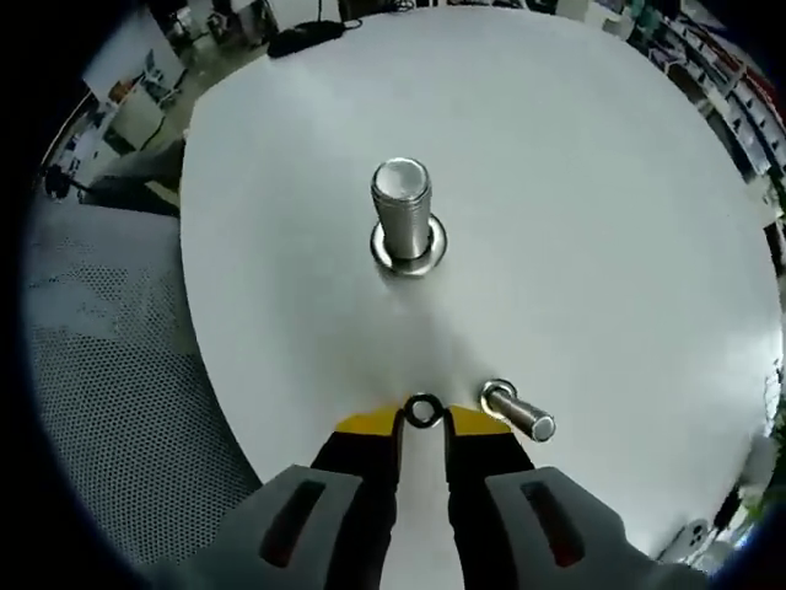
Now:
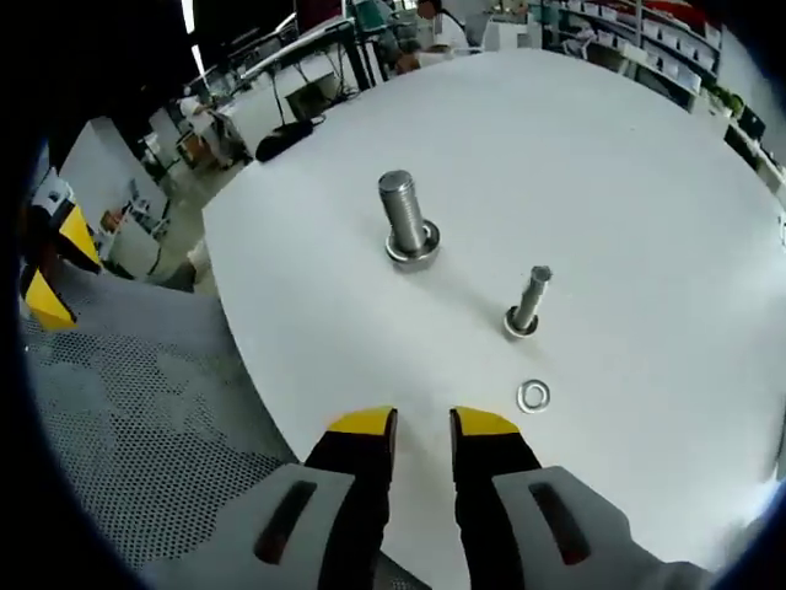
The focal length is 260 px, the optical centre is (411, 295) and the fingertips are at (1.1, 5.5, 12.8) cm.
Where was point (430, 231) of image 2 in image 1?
[436, 239]
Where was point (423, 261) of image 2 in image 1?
[417, 275]
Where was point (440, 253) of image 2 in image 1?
[441, 265]
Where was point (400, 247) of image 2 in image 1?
[391, 251]
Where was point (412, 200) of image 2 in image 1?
[421, 210]
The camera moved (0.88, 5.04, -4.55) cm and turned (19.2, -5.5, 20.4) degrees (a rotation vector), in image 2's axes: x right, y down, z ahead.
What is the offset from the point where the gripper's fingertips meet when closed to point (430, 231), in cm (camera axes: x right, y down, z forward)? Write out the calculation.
Match in image 1: (436, 239)
Lens distortion: small
Without the rotation = (436, 239) rotated by (-19.2, 5.5, -20.4) degrees = (455, 316)
Shift in y = 316 - 231 = 85 px
Pixels from centre = 316 - 295 = 21 px
Depth = (focal length * move down - pixels from centre * move ahead) / shift = (260 * 5.04 - 21 * (-4.55)) / 85 = (1310.4 - (-95.55)) / 85 = 1405.95 / 85 = 16.5 cm
Right of the camera = (x - centre x) * depth / focal length = (430 - 411) * 16.5 / 260 = 1.2 cm
Down from the camera = (y - centre y) * depth / focal length = (231 - 295) * 16.5 / 260 = -4.1 cm
Offset = (right, down, depth) - fingertips = (1.2, -4.1, 16.5) - (1.1, 5.5, 12.8) = (0.1, -9.6, 3.7) cm
Between the fingers? no
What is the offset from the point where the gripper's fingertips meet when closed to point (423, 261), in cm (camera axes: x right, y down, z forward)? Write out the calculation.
Match in image 1: (417, 275)
Lens distortion: small
Without the rotation = (417, 275) rotated by (-19.2, 5.5, -20.4) degrees = (451, 357)
Shift in y = 357 - 261 = 96 px
Pixels from centre = 357 - 295 = 62 px
Depth = (focal length * move down - pixels from centre * move ahead) / shift = (260 * 5.04 - 62 * (-4.55)) / 96 = (1310.4 - (-282.1)) / 96 = 1592.5 / 96 = 16.6 cm
Right of the camera = (x - centre x) * depth / focal length = (423 - 411) * 16.6 / 260 = 0.8 cm
Down from the camera = (y - centre y) * depth / focal length = (261 - 295) * 16.6 / 260 = -2.2 cm
Offset = (right, down, depth) - fingertips = (0.8, -2.2, 16.6) - (1.1, 5.5, 12.8) = (-0.3, -7.7, 3.8) cm
Between the fingers? no
